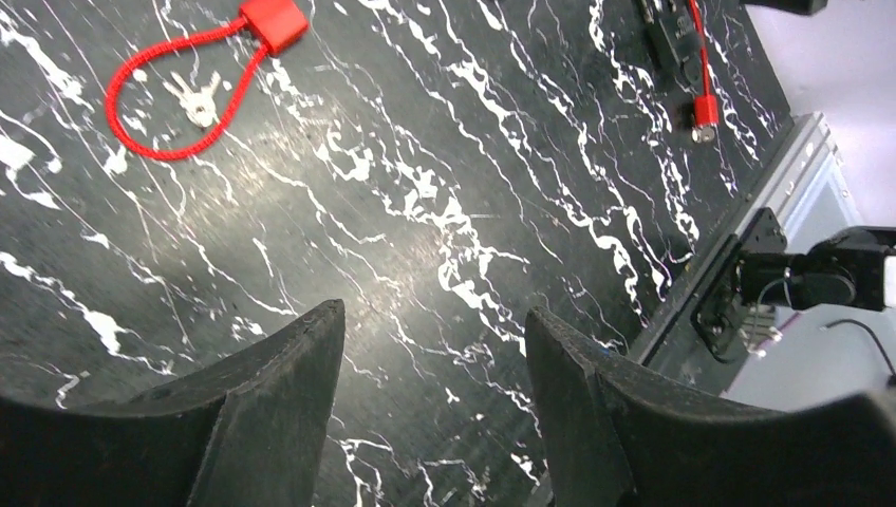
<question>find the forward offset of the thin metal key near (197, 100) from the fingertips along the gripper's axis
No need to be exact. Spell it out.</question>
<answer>One hundred eighty-one millimetres.</answer>
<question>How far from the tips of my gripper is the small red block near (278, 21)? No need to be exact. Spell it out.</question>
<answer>Two hundred forty-seven millimetres.</answer>
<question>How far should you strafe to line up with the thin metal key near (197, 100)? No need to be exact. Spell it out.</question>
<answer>One hundred fifty-three millimetres left.</answer>
